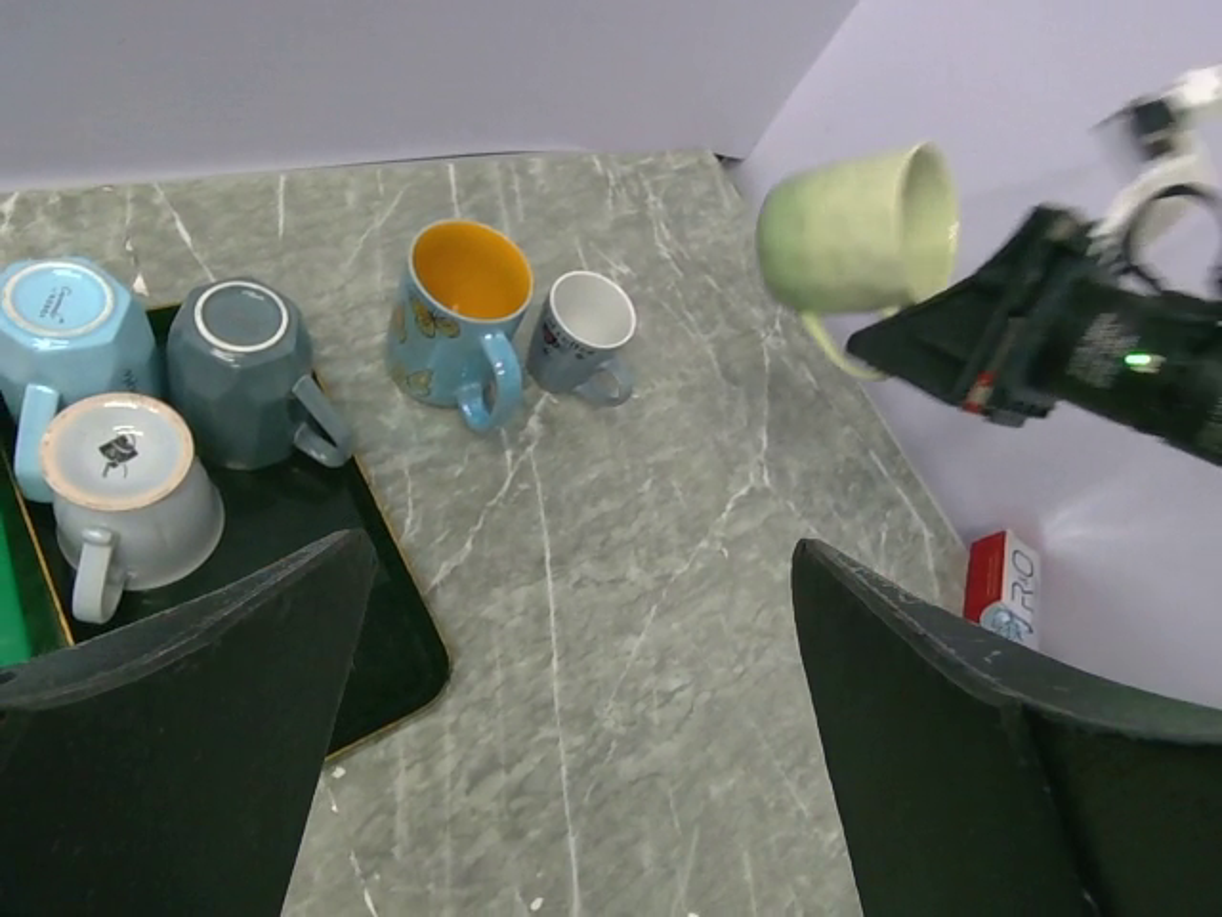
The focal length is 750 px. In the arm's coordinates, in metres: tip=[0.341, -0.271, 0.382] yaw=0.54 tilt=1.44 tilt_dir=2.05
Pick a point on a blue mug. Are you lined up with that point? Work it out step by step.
Blue mug: at (79, 342)
Going straight down, the gripper lands at: (347, 788)
Gap right in the picture ≈ -0.181 m
Gap up in the picture ≈ 0.181 m
Picture right, in the arm's axes = (cos(yaw), sin(yaw)) = (cos(0.54), sin(0.54)) = (0.858, 0.514)
Picture up, in the arm's axes = (-sin(yaw), cos(yaw)) = (-0.514, 0.858)
Move = gap right × picture right + gap up × picture up = -0.181 × (0.858, 0.514) + 0.181 × (-0.514, 0.858) = (-0.248, 0.062) m
New position = tip + move = (0.341, -0.271) + (-0.248, 0.062) = (0.093, -0.209) m
Length of the move = √((-0.248)² + 0.062²) = 0.256 m
Lined up (within 0.02 m)? 0.256 ≥ 0.02, so no
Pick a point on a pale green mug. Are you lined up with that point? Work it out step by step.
Pale green mug: at (854, 234)
Going straight down, the gripper lands at: (347, 788)
Gap right in the picture ≈ 0.171 m
Gap up in the picture ≈ 0.240 m
Picture right, in the arm's axes = (cos(yaw), sin(yaw)) = (cos(0.54), sin(0.54)) = (0.858, 0.514)
Picture up, in the arm's axes = (-sin(yaw), cos(yaw)) = (-0.514, 0.858)
Move = gap right × picture right + gap up × picture up = 0.171 × (0.858, 0.514) + 0.240 × (-0.514, 0.858) = (0.023, 0.294) m
New position = tip + move = (0.341, -0.271) + (0.023, 0.294) = (0.364, 0.023) m
Length of the move = √(0.023² + 0.294²) = 0.295 m
Lined up (within 0.02 m)? 0.295 ≥ 0.02, so no
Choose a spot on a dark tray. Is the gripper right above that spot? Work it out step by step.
Dark tray: at (298, 501)
Going straight down, the gripper lands at: (347, 788)
Gap right in the picture ≈ -0.065 m
Gap up in the picture ≈ 0.170 m
Picture right, in the arm's axes = (cos(yaw), sin(yaw)) = (cos(0.54), sin(0.54)) = (0.858, 0.514)
Picture up, in the arm's axes = (-sin(yaw), cos(yaw)) = (-0.514, 0.858)
Move = gap right × picture right + gap up × picture up = -0.065 × (0.858, 0.514) + 0.170 × (-0.514, 0.858) = (-0.143, 0.112) m
New position = tip + move = (0.341, -0.271) + (-0.143, 0.112) = (0.198, -0.159) m
Length of the move = √((-0.143)² + 0.112²) = 0.182 m
Lined up (within 0.02 m)? 0.182 ≥ 0.02, so no
